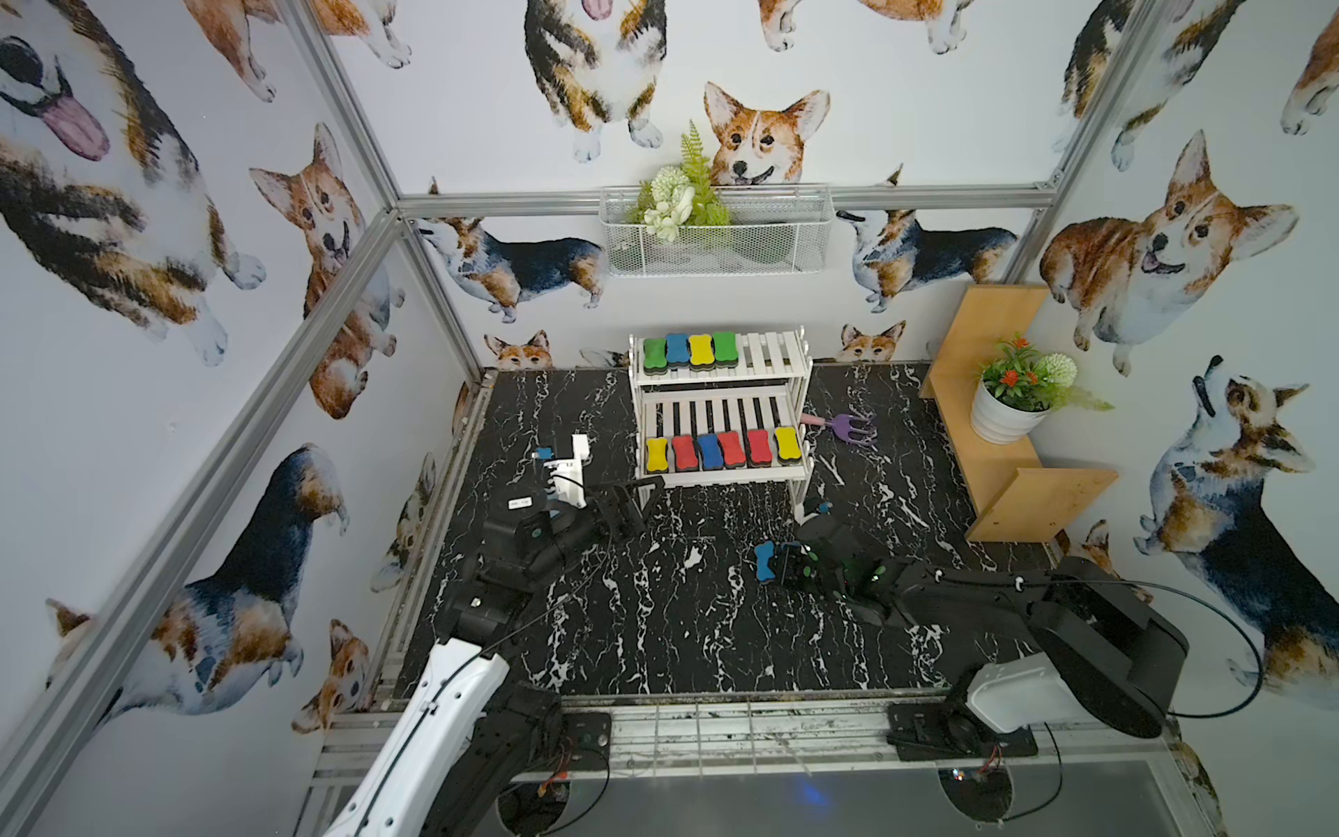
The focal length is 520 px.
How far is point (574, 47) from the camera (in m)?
0.784
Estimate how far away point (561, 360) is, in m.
1.256
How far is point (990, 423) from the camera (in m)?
0.961
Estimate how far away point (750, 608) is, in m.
0.875
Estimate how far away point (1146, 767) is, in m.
0.737
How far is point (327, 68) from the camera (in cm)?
76.2
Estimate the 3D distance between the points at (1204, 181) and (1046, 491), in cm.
47.3
